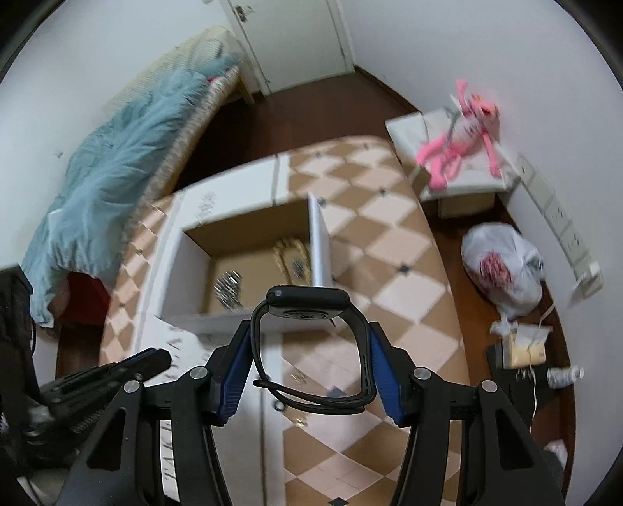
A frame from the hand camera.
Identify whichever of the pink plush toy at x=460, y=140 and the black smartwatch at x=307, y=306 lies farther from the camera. The pink plush toy
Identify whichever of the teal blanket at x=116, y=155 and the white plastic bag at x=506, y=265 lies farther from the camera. The teal blanket
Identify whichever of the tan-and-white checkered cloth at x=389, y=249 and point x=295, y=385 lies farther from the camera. The tan-and-white checkered cloth at x=389, y=249
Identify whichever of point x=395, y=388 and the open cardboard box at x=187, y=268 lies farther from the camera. The open cardboard box at x=187, y=268
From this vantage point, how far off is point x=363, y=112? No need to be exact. ~1.27 metres
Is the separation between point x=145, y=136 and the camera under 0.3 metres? Nope
